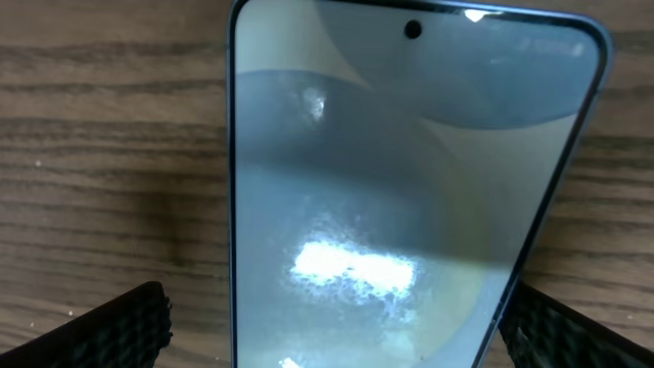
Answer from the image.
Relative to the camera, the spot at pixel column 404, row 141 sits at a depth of 7 cm.
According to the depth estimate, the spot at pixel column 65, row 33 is 8 cm from the camera.
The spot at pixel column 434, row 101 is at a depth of 7 cm.
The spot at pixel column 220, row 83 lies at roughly 8 cm from the camera.
